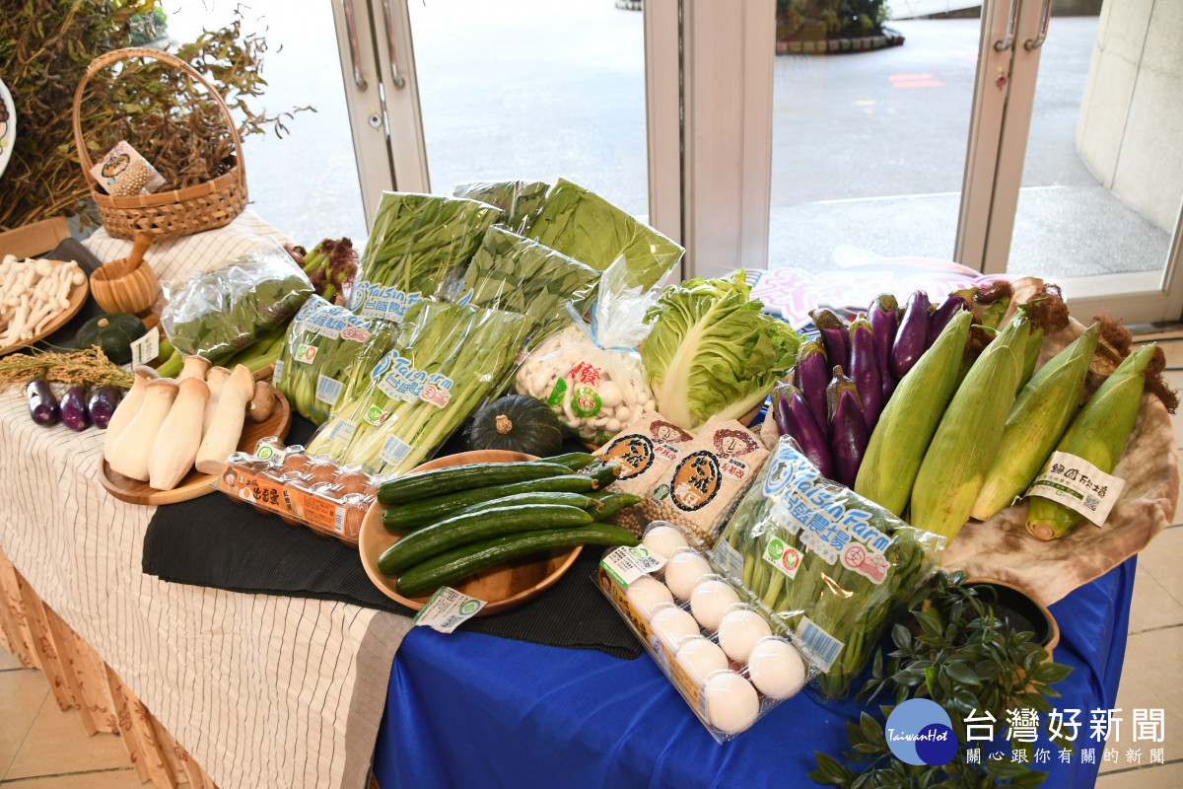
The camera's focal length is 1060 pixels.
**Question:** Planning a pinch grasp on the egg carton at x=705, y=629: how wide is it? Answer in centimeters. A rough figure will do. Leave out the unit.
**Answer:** 12

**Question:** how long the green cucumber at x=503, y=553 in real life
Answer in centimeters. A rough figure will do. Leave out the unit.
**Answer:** 27

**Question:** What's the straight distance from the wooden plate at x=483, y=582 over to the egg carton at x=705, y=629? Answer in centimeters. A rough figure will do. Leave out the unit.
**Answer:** 29

